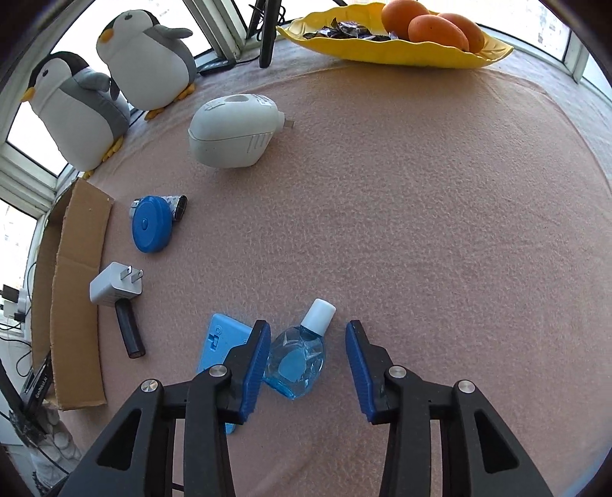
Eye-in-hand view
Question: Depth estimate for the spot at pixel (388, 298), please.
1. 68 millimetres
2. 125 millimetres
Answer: 2.

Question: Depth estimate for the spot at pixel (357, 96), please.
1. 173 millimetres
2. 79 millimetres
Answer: 1.

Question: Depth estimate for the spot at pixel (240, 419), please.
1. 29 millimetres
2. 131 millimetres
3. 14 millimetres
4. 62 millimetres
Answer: 4.

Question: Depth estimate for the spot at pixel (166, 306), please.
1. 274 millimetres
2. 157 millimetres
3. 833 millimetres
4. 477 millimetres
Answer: 2.

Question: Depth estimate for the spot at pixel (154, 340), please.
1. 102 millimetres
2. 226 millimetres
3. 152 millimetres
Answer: 3.

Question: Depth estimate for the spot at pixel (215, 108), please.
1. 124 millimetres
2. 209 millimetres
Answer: 1.

